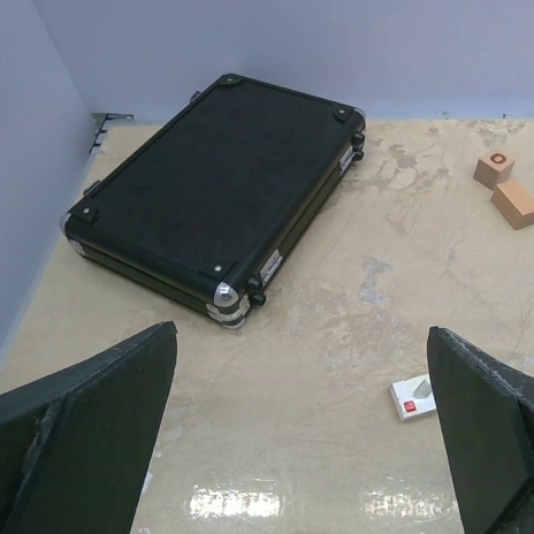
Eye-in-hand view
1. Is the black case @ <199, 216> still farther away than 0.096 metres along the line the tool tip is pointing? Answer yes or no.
yes
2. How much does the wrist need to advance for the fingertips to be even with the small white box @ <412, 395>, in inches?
3.2
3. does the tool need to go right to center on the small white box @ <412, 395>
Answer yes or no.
yes
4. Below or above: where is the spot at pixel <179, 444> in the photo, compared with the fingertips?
below
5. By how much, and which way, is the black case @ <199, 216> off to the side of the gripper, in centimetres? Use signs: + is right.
-11.1
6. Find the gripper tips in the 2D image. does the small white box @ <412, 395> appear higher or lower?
lower
